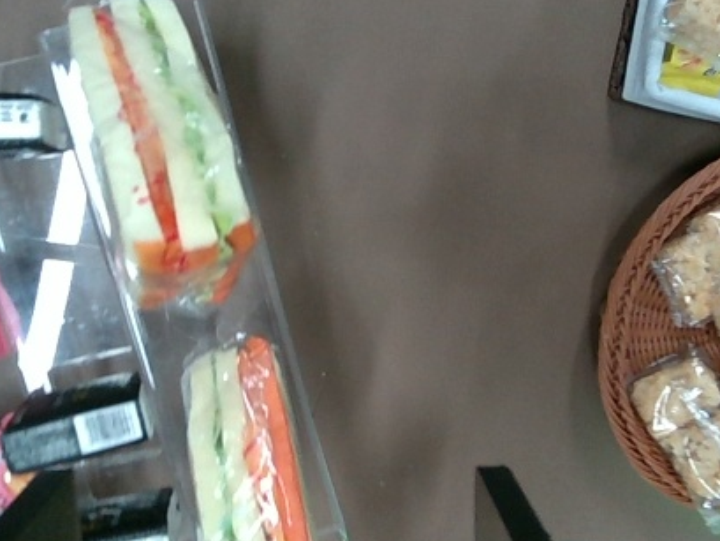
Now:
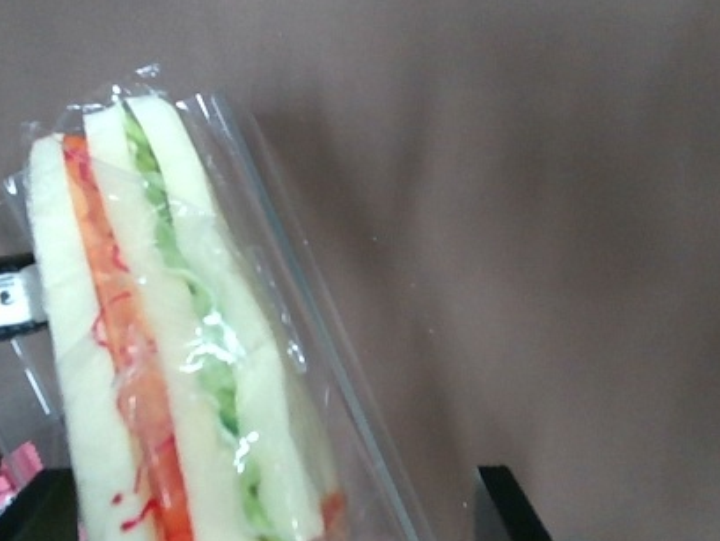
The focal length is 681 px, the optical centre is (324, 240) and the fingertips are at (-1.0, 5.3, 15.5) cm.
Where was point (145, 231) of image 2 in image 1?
[152, 67]
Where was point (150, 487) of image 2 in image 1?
[154, 188]
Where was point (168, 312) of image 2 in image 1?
[166, 108]
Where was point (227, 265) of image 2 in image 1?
[204, 90]
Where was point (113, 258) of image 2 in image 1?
[130, 79]
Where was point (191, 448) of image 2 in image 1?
[179, 172]
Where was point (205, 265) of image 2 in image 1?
[190, 89]
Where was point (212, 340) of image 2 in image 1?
[193, 123]
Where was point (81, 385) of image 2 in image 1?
[112, 137]
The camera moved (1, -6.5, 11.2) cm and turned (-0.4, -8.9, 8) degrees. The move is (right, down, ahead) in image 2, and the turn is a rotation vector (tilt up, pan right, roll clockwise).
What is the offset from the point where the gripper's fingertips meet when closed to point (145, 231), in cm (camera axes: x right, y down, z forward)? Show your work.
Same point in image 1: (152, 67)
Lens distortion: small
Without the rotation = (152, 67) rotated by (0.4, 8.9, -8) degrees = (239, 85)
Parallax in y = 85 - 231 = -146 px
Pixels from centre = 85 - 240 = -155 px
Depth = (focal length * move down - pixels from centre * move ahead) / parallax = (681 * (-6.5) - (-155) * 11.2) / (-146) = (-4426.5 - (-1736)) / (-146) = -2690.5 / (-146) = 18.4 cm
Right of the camera = (x - centre x) * depth / focal length = (145 - 324) * 18.4 / 681 = -4.8 cm
Down from the camera = (y - centre y) * depth / focal length = (231 - 240) * 18.4 / 681 = -0.2 cm
From the fingertips = (right, down, depth) - fingertips = (-4.8, -0.2, 18.4) - (-1.0, 5.3, 15.5) = (-3.8, -5.5, 2.9) cm
Is that point where the fingertips would close? no
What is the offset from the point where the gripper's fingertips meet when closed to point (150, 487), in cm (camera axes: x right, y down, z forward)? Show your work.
Same point in image 1: (154, 188)
Lens distortion: small
Without the rotation = (154, 188) rotated by (0.4, 8.9, -8) degrees = (257, 201)
Parallax in y = 201 - 487 = -286 px
Pixels from centre = 201 - 240 = -39 px
Depth = (focal length * move down - pixels from centre * move ahead) / parallax = (681 * (-6.5) - (-39) * 11.2) / (-286) = (-4426.5 - (-436.8)) / (-286) = -3989.7 / (-286) = 13.9 cm
Right of the camera = (x - centre x) * depth / focal length = (150 - 324) * 13.9 / 681 = -3.6 cm
Down from the camera = (y - centre y) * depth / focal length = (487 - 240) * 13.9 / 681 = 5.0 cm
From the fingertips = (right, down, depth) - fingertips = (-3.6, 5.0, 13.9) - (-1.0, 5.3, 15.5) = (-2.6, -0.3, -1.6) cm
Is that point where the fingertips would close? maybe
